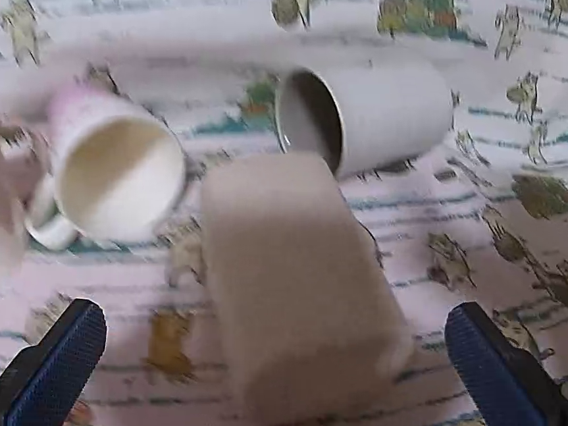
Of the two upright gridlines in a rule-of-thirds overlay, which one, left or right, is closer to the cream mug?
Left
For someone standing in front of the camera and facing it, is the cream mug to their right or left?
Right
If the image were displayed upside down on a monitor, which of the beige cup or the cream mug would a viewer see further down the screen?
The cream mug
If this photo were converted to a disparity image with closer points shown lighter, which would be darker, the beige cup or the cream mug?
The cream mug
